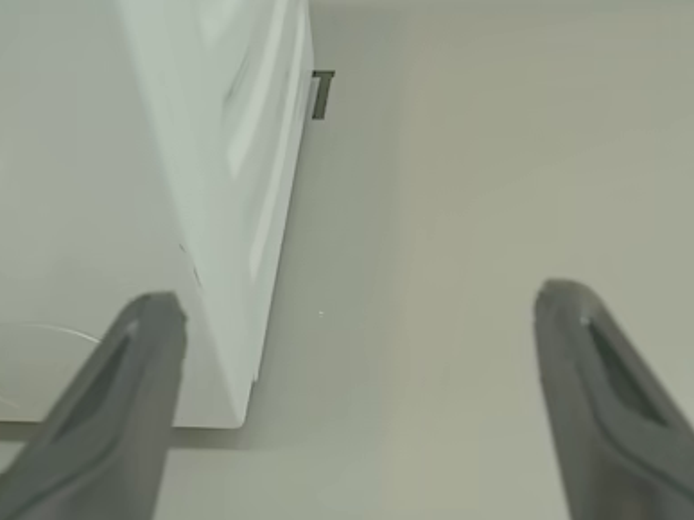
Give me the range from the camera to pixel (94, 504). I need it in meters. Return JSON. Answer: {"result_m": 0.082}
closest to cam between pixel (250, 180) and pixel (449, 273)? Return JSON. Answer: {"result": "pixel (250, 180)"}
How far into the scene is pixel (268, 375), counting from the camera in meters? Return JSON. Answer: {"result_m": 0.626}
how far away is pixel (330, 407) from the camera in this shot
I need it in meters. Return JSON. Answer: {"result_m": 0.602}
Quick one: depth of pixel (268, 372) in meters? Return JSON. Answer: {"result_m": 0.626}
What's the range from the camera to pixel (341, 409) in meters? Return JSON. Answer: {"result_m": 0.601}
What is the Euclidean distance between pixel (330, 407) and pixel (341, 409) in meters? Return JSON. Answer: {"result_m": 0.007}
